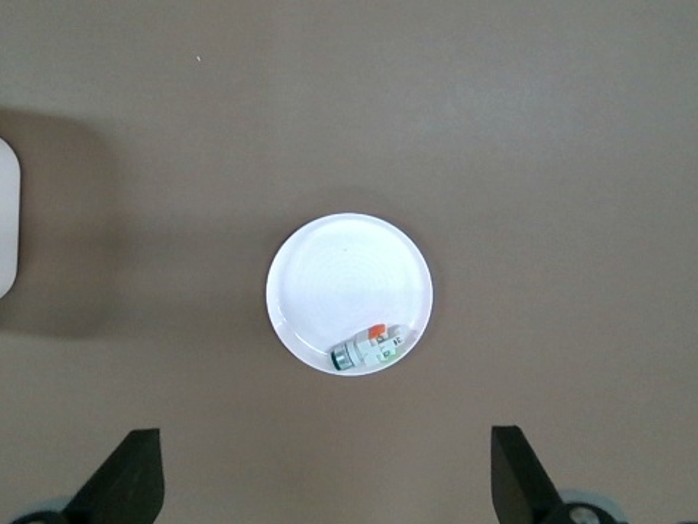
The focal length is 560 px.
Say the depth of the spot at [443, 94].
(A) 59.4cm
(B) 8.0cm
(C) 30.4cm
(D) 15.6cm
(A) 59.4cm

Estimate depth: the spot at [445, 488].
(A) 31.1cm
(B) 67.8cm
(B) 67.8cm

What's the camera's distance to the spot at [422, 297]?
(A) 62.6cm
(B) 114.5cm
(A) 62.6cm

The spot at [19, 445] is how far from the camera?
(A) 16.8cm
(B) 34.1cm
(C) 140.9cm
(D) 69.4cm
(D) 69.4cm

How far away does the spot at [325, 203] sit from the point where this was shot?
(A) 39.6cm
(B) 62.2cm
(B) 62.2cm

